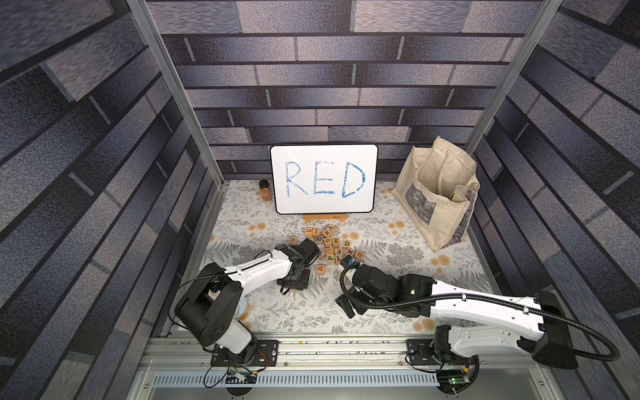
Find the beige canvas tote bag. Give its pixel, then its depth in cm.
(436, 185), 105.5 cm
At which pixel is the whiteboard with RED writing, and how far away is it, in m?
(307, 179), 0.979 m
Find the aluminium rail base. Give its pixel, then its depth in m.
(509, 368), 0.764 m
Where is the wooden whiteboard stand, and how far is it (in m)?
(307, 217), 1.043 m
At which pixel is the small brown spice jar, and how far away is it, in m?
(265, 190), 1.103 m
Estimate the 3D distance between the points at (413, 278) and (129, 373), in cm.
84.2
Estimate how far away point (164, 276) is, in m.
0.846
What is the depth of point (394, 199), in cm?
116.6
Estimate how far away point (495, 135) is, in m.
0.952
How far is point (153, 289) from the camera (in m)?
0.789
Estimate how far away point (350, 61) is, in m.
0.851
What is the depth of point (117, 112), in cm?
64.5
